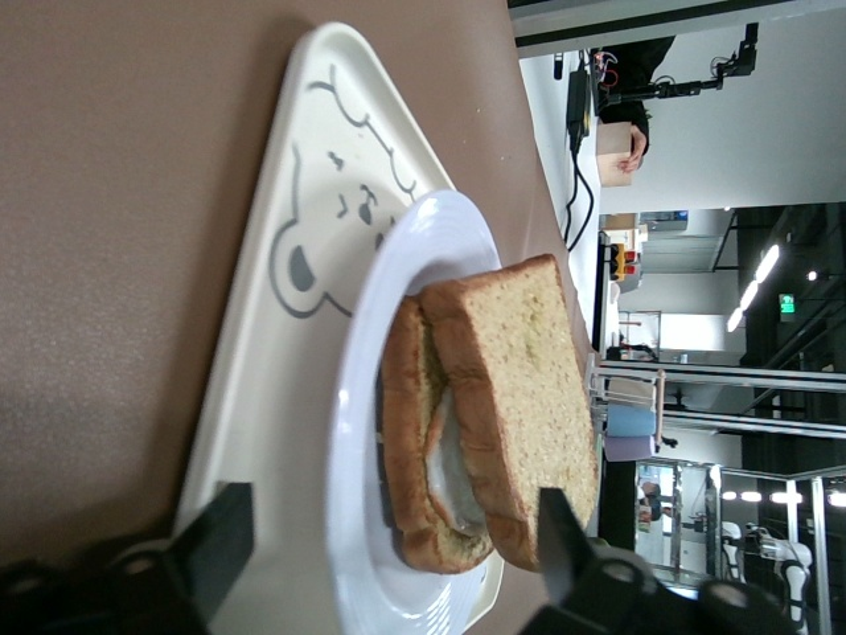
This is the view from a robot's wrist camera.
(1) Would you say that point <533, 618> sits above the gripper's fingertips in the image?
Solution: No.
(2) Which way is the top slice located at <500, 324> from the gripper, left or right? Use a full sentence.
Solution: Relative to the end effector, the top slice located at <500, 324> falls on the right.
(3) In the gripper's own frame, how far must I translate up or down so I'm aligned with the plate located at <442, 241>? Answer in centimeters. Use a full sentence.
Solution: The TCP, moving up or down in the end effector's frame to center on the plate located at <442, 241>, needs to go 9cm up.
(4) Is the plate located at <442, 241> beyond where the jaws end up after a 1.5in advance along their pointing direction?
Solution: Yes
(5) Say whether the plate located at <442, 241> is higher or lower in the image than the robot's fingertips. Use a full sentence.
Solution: In the image, the plate located at <442, 241> appears higher than the robot's fingertips.
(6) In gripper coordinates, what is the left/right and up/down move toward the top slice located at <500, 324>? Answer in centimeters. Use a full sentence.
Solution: To line the gripper up with the top slice located at <500, 324> in its own frame, it should move 4cm right and 6cm up.
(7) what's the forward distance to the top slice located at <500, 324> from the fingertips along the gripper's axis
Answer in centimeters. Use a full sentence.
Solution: Along where the gripper points, the separation between its tips and the top slice located at <500, 324> is 5cm.
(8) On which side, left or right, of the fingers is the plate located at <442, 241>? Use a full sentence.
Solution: In the photo, the plate located at <442, 241> is found to the right of the gripper.
